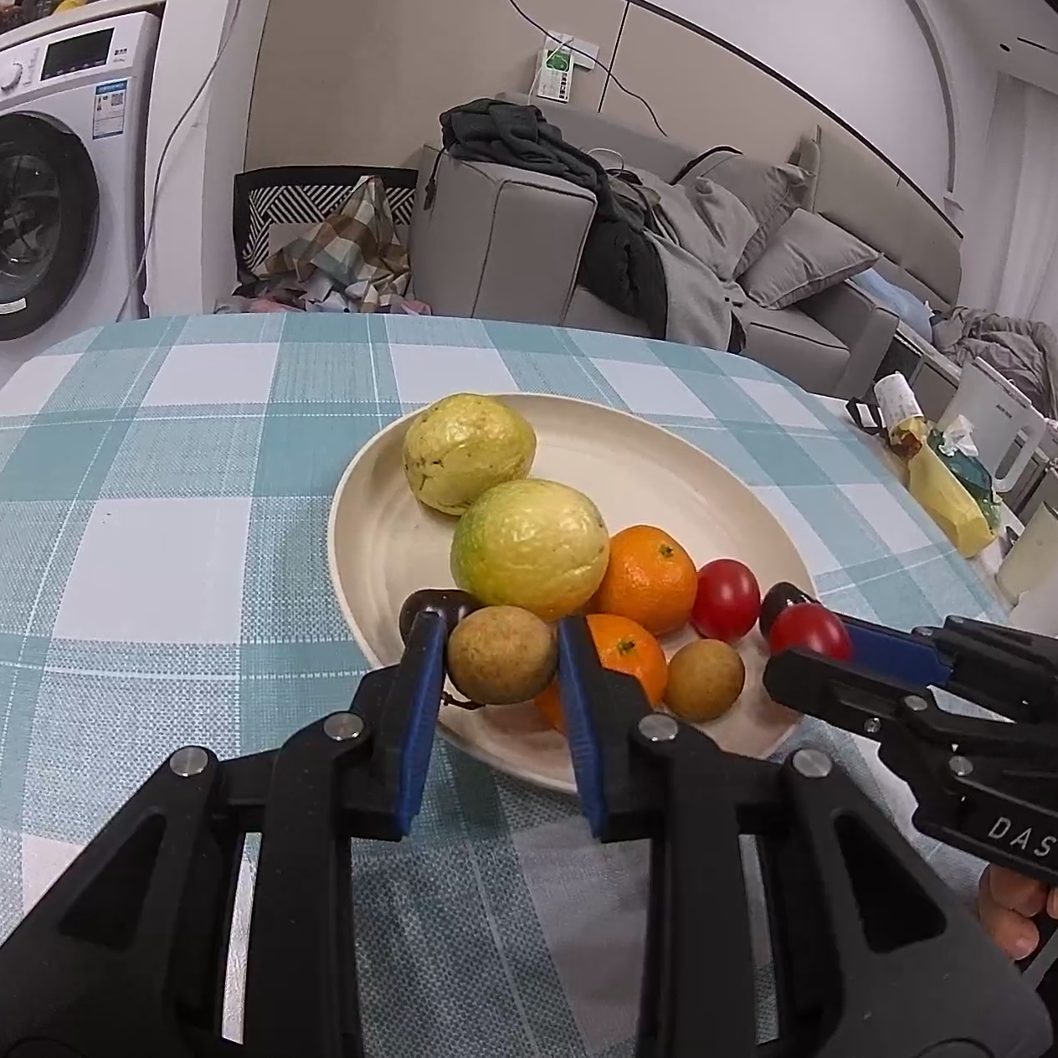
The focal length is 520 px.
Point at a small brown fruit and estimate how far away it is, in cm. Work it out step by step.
Position in the image: (503, 654)
Edge pixels: (502, 604), (502, 706)
Size in pixels = 706 - 604 = 102 px
Real size ≈ 2.4 cm
Depth = focal length × real size / size in pixels = 520 × 2.4 / 102 = 12.2 cm
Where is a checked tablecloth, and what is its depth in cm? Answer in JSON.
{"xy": [122, 557], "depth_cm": 16.1}
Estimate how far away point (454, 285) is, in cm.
96.4
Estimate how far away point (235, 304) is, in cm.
113.0
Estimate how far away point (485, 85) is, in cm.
113.8
